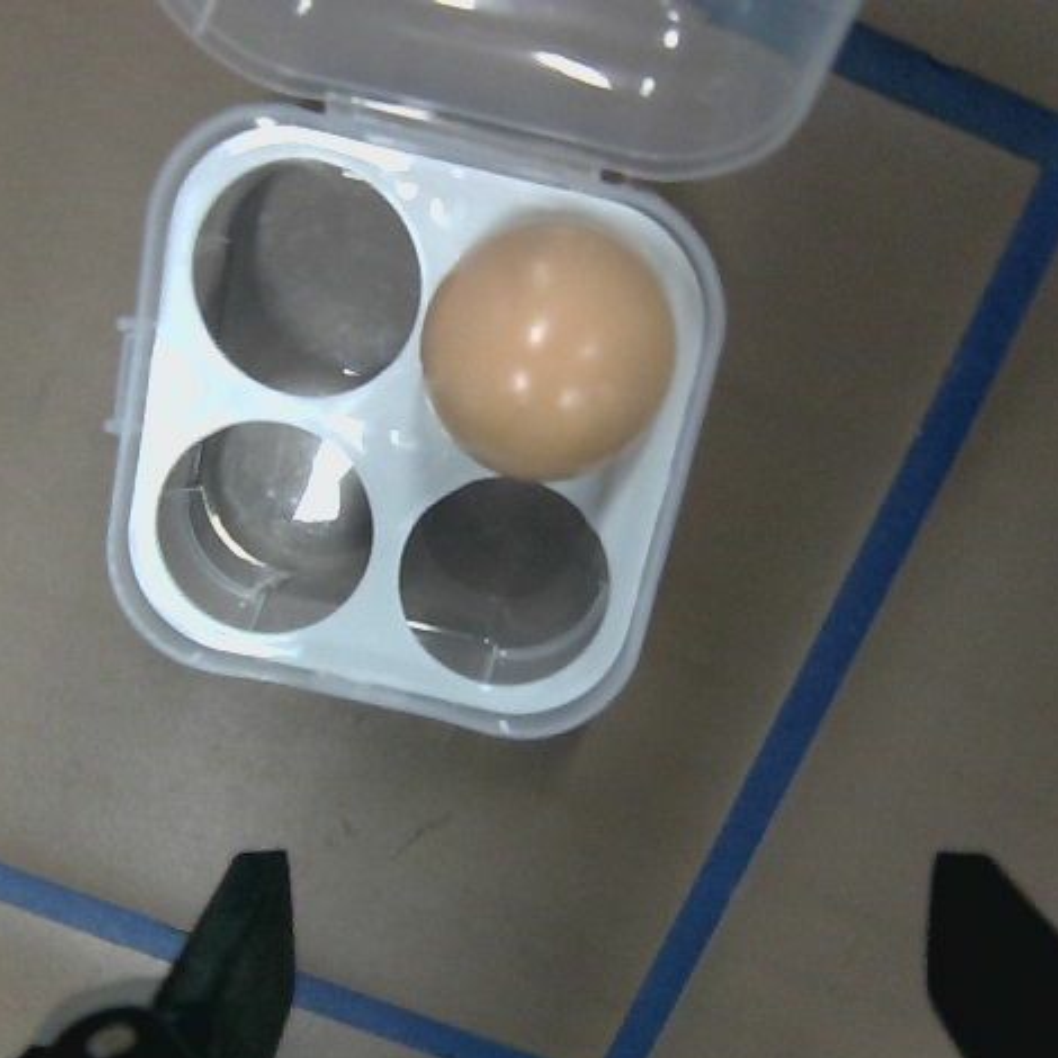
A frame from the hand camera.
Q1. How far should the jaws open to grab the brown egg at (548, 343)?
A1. 41 mm

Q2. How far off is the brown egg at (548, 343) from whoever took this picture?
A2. I'd estimate 157 mm.

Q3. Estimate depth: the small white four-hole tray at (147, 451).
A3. Looks like 194 mm.

